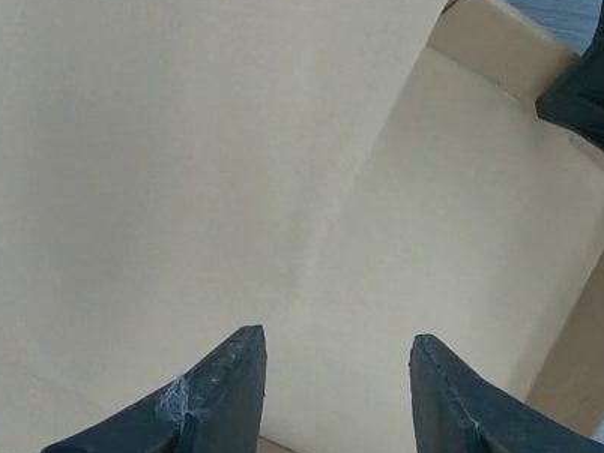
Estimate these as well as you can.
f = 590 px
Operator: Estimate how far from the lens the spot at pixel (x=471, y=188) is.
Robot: 35.2 cm
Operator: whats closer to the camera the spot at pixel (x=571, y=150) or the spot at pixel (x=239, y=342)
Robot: the spot at pixel (x=239, y=342)
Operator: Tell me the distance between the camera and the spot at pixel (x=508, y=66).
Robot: 32.8 cm
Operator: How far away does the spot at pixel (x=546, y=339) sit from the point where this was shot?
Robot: 36.7 cm
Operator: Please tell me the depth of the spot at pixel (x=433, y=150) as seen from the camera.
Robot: 34.7 cm
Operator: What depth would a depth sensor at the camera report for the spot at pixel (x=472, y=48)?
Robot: 32.8 cm
